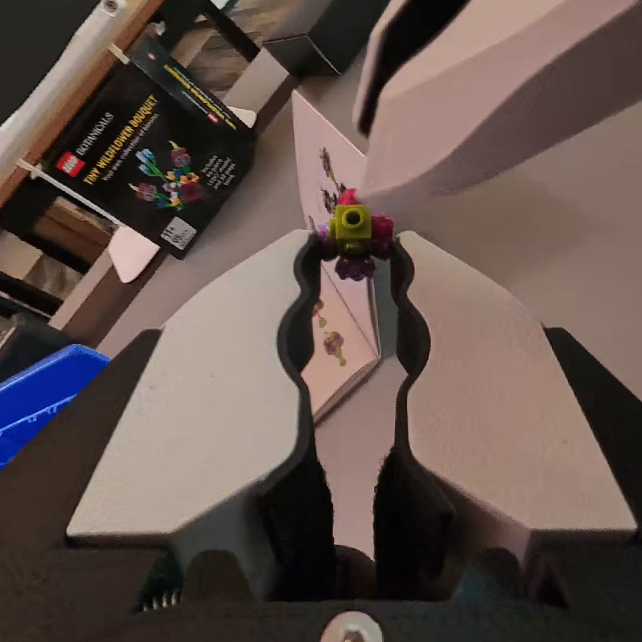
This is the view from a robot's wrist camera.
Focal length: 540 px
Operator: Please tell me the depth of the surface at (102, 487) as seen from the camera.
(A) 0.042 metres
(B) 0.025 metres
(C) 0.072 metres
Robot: C
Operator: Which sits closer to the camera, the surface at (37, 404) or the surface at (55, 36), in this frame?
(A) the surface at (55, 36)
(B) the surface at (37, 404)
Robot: B
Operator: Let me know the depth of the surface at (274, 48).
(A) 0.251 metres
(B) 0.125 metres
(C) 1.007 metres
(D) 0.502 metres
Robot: D
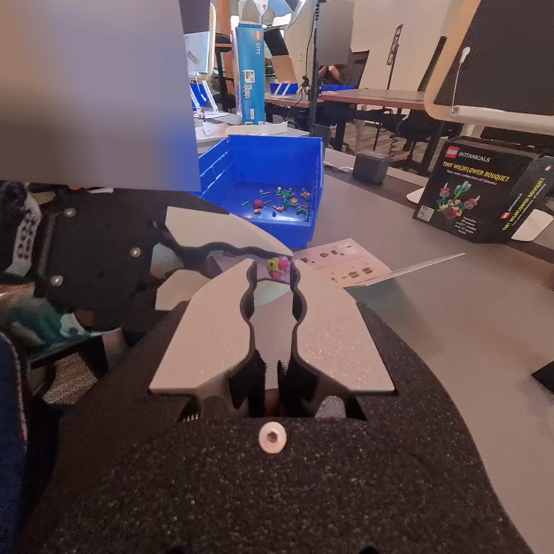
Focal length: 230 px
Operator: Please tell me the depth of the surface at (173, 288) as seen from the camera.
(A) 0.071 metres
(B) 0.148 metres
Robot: B
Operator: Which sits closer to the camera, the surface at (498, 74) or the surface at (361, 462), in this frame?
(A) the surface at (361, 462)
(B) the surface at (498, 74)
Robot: A
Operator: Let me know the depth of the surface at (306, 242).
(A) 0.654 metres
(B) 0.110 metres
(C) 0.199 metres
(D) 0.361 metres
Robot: D
